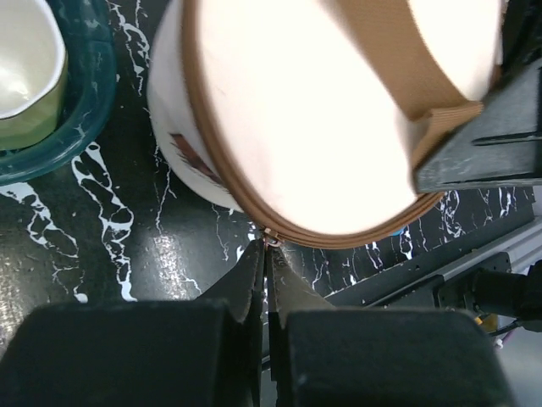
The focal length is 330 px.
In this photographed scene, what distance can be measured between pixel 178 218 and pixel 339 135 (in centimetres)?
19.8

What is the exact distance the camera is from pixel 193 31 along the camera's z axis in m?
0.114

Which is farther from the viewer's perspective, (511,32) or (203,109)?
(511,32)

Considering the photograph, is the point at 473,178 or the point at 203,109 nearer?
the point at 203,109

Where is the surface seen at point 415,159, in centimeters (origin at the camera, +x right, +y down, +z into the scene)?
(7.5, -2.5, 17.3)

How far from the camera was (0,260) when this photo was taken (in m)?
0.238

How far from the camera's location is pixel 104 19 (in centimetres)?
21.3

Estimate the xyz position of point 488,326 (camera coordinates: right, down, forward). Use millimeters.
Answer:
(338, 188, 510)

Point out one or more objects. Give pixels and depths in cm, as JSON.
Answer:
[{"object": "laundry bag", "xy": [339, 111], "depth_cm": 14.7}]

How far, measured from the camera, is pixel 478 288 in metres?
0.484

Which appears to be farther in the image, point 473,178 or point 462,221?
point 462,221

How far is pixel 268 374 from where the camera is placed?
0.062 meters

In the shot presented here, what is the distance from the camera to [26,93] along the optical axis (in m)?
0.208

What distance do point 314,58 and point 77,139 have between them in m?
0.149

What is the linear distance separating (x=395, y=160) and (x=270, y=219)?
78 mm

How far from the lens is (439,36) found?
0.142 m

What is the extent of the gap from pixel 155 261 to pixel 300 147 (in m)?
0.204

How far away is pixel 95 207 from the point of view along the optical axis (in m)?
0.270
